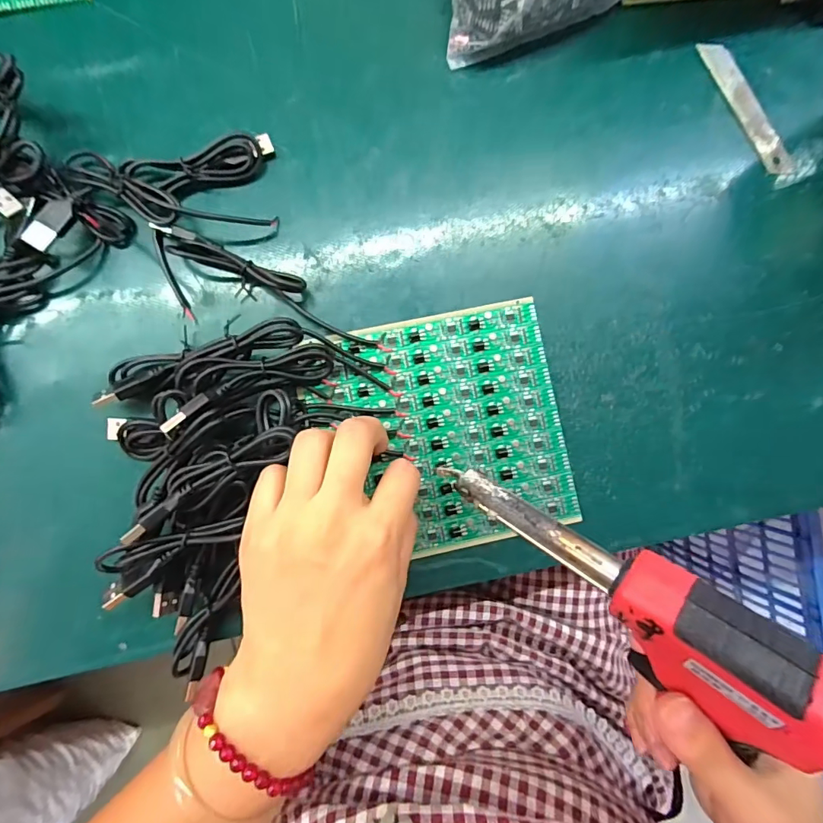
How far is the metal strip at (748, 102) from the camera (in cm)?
29.9
